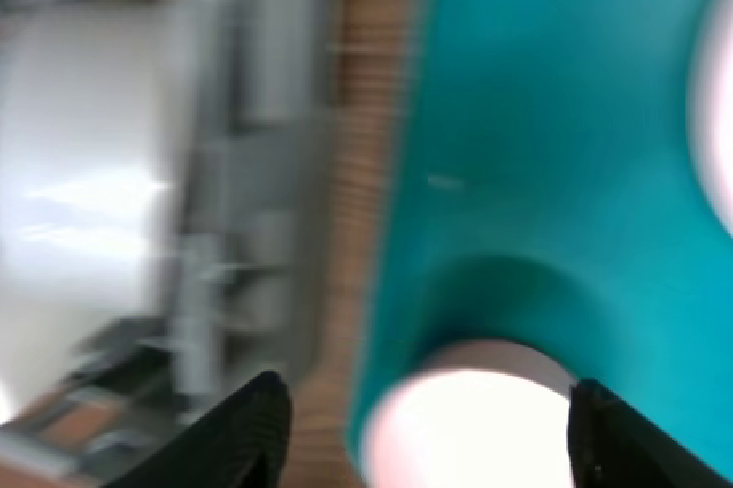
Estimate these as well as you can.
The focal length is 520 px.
please estimate depth for the teal tray located at (562, 251)
In millimeters, please.
Answer: Approximately 247 millimetres
need to line the fingers up with the teal tray located at (562, 251), which way, left or right?
Answer: Right
